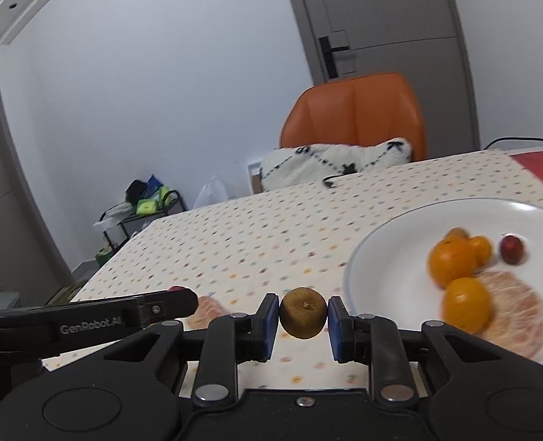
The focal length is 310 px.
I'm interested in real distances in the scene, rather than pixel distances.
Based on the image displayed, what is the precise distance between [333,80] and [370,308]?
156.3cm

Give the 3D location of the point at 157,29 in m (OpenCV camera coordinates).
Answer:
(-0.712, -1.137, 1.565)

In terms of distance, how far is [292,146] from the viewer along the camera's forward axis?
976mm

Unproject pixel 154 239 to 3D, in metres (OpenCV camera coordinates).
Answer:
(-0.214, 0.033, 0.547)

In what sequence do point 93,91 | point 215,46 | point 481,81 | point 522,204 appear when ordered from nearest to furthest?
point 522,204, point 481,81, point 215,46, point 93,91

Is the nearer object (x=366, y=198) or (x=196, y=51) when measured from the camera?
(x=366, y=198)

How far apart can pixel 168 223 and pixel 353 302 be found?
1.591 feet

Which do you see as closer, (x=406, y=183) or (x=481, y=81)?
(x=406, y=183)

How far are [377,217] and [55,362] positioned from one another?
436 millimetres

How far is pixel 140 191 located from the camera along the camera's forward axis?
1.894 m

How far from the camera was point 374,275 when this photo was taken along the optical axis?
0.780ft

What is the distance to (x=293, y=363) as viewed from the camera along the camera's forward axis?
0.700 feet

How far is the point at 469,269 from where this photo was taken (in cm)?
19.7

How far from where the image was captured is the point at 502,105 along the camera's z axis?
3.564 ft

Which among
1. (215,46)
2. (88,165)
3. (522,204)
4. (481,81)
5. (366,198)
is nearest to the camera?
(522,204)

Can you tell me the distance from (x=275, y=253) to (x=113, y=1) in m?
2.139

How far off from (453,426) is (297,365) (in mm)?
184

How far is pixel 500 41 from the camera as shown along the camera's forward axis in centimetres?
90.5

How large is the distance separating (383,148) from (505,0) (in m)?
0.880

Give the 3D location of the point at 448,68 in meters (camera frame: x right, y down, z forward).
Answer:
(0.919, -0.824, 1.352)

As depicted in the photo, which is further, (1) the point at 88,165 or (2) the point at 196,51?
(1) the point at 88,165

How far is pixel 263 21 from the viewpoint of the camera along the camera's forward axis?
4.791 ft

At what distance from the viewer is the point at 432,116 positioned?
1491 mm
